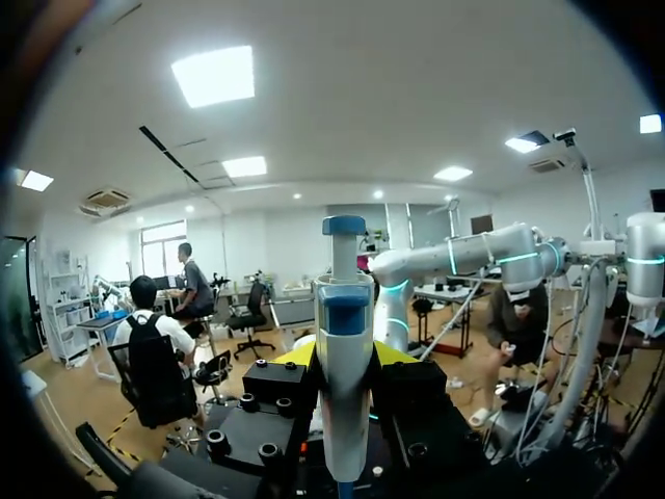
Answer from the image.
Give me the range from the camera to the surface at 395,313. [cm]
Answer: Approx. 55.0 centimetres
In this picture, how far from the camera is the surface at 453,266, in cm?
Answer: Approx. 55.7 centimetres
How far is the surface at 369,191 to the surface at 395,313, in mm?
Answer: Approx. 4455 millimetres
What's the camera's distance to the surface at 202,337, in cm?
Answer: Approx. 208.2 centimetres
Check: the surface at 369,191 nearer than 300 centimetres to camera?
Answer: No
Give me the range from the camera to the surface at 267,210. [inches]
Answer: Approx. 199.3 inches
